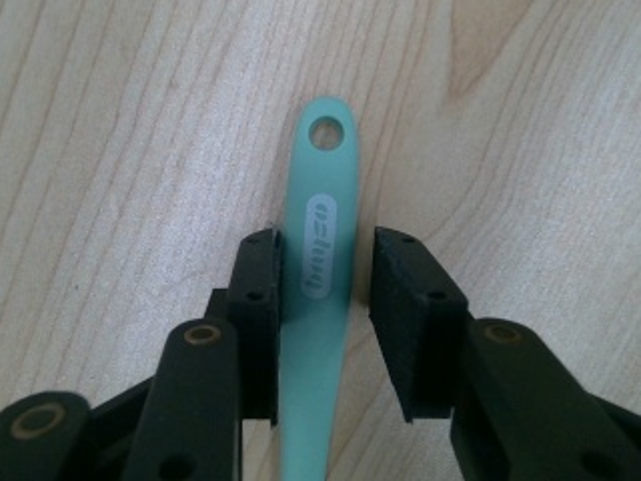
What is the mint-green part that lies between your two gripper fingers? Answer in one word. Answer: Handle
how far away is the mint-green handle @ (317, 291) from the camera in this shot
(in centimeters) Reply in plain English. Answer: The scene depth at the mint-green handle @ (317, 291) is 9.1 centimeters.
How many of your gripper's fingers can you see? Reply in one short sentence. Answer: I can see two gripper fingers.
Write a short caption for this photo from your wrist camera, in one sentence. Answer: A mint-green handle with a hole in its end lies between two black gripper fingers on a pale wood-grain surface.
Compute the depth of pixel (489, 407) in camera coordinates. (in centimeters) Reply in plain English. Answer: Looking through the camera, pixel (489, 407) is about 6.2 centimeters away.
